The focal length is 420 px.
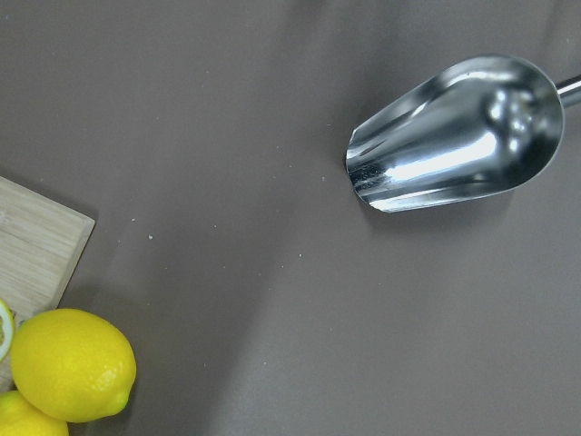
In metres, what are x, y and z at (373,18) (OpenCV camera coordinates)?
(0.066, -0.160, 0.338)

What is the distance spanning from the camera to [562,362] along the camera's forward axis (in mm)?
320

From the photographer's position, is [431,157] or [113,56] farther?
[113,56]

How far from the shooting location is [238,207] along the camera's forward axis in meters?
0.331

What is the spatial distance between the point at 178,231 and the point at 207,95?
11.1cm

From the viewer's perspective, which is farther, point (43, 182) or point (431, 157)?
point (43, 182)

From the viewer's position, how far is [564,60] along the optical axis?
33.4 centimetres

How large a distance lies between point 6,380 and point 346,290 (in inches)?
10.10

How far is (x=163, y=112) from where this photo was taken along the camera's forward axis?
1.103 feet

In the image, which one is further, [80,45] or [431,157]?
[80,45]

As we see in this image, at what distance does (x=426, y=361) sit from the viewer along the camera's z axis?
321 mm

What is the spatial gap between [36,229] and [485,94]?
1.138ft

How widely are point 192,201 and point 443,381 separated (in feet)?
0.781

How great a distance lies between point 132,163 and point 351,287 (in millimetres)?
199

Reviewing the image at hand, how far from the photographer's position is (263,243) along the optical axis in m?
0.329

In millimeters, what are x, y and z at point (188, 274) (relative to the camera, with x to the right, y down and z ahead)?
(-81, 46, 329)

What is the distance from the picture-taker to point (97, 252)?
331 mm

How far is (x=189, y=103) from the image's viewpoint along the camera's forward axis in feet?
1.103

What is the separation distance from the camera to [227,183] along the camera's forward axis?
332mm

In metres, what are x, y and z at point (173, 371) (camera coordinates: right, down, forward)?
(-0.091, 0.120, 0.324)

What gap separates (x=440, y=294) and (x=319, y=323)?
9.7cm
